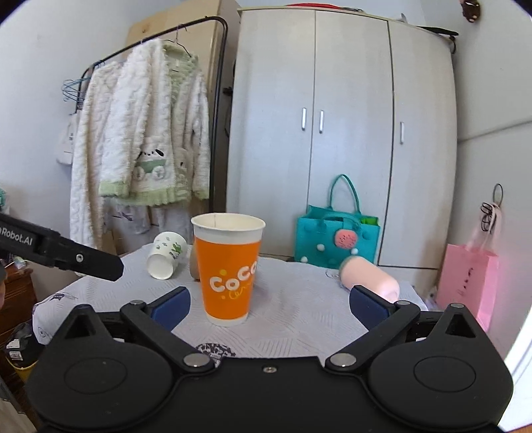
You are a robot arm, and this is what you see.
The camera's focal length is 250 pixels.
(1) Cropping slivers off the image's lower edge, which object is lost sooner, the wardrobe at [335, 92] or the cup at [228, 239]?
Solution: The cup
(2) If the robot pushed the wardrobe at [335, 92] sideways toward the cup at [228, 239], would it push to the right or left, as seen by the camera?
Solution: Left
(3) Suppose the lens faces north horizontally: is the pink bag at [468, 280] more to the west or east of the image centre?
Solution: East
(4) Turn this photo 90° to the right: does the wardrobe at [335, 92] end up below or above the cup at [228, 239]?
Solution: Below
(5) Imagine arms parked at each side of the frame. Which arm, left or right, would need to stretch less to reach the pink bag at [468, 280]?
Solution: Right
